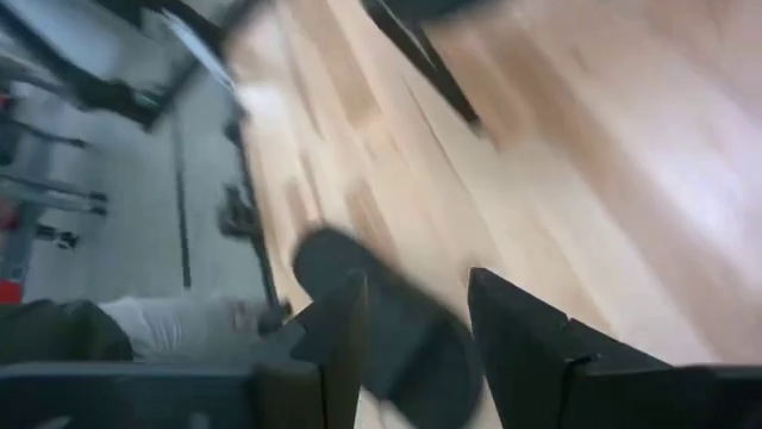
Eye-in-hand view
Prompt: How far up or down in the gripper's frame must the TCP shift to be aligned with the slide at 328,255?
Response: 5.2 in down.

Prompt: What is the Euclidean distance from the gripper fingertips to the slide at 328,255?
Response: 12.6 in.

